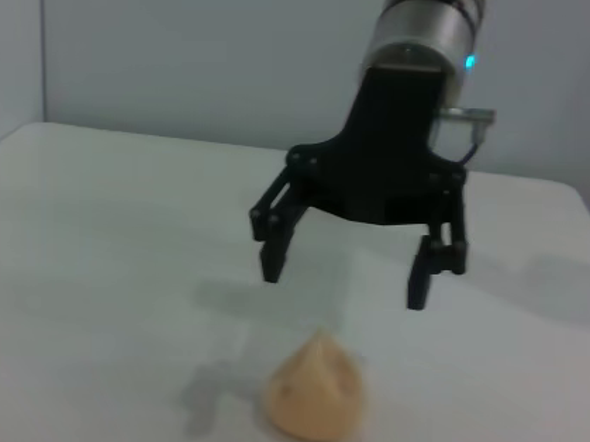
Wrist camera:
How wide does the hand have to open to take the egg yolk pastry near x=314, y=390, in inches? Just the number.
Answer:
2
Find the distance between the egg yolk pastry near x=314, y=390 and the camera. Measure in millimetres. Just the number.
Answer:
456
